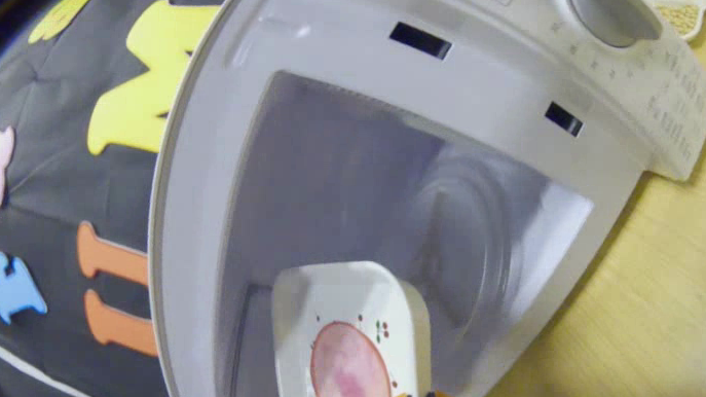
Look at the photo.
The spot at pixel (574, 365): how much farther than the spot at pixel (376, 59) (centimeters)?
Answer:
around 5.3 cm
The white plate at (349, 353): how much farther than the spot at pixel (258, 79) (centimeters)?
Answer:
around 6.0 cm
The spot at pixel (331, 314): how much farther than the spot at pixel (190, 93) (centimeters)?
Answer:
around 8.1 cm
